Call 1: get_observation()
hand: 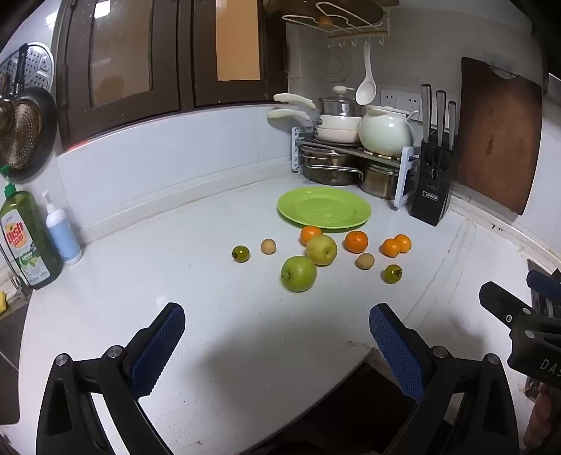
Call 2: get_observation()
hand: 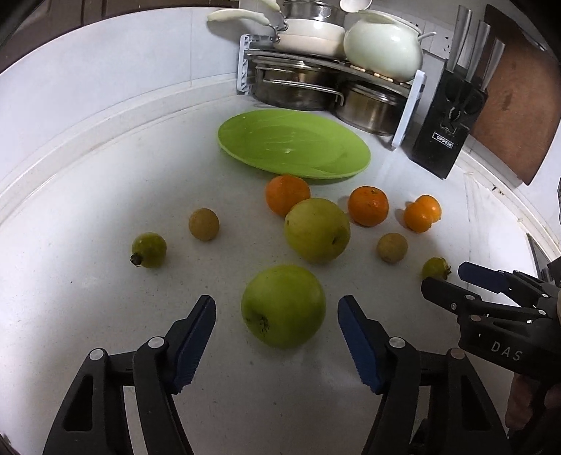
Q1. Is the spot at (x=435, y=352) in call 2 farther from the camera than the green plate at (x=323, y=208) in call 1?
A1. No.

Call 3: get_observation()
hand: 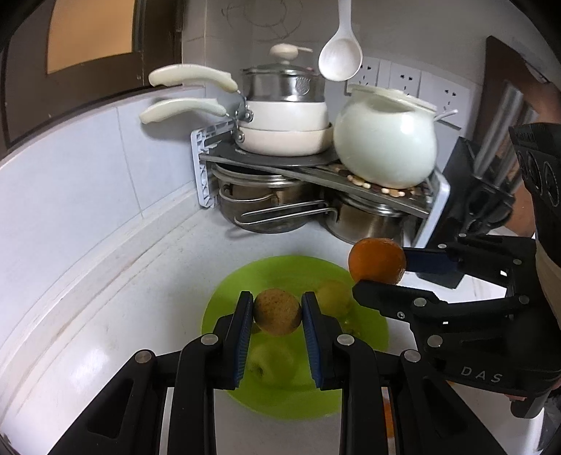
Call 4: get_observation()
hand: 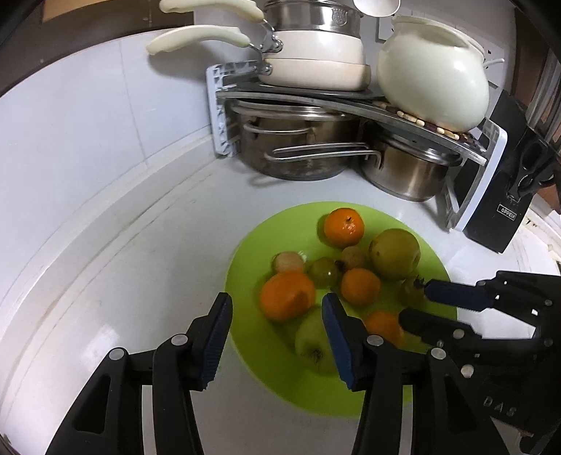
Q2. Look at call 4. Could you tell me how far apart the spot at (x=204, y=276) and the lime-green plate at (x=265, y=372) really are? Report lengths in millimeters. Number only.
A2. 113

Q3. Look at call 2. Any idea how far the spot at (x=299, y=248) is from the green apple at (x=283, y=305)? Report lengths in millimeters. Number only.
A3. 57

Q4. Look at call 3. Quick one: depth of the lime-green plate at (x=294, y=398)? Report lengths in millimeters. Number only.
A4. 171

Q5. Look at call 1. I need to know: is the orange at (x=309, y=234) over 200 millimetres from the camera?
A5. Yes.

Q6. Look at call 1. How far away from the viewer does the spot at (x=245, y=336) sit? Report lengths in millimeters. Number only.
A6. 245

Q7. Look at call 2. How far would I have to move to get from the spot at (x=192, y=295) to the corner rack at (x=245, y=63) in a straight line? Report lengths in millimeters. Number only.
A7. 524

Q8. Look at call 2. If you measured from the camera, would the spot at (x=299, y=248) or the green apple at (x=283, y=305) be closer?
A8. green apple at (x=283, y=305)

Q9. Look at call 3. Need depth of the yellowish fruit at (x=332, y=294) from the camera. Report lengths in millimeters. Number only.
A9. 238

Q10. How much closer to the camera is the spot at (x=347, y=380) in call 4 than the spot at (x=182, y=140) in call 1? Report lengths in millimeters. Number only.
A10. 460

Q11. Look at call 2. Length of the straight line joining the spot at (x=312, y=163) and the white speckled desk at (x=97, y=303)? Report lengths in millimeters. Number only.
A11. 278

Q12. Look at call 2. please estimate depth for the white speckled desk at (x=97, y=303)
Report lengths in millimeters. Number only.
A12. 126

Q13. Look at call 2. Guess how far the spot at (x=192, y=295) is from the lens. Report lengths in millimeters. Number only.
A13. 148

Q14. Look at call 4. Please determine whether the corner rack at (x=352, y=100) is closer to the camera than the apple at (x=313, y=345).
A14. No.

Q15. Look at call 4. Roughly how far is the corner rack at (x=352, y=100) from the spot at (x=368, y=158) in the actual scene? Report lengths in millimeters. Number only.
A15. 98

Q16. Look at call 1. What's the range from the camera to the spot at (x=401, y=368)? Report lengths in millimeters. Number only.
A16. 63

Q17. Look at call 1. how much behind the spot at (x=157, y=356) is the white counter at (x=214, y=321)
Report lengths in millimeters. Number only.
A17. 196

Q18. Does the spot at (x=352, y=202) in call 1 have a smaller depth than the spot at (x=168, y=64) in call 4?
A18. No.

